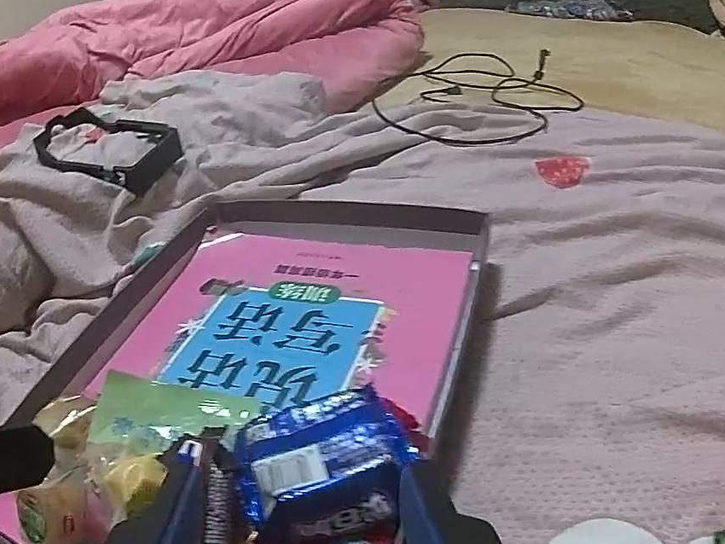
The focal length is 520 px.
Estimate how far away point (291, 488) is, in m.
0.177
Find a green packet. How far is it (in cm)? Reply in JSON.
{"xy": [139, 418], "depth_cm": 23.5}
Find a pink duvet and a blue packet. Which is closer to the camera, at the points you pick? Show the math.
Pink duvet: at (352, 37), depth: about 83.0 cm
Blue packet: at (323, 464), depth: about 18.4 cm
Depths: 18.4 < 83.0
Answer: blue packet
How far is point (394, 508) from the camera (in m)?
0.179
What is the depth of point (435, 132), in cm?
53.3
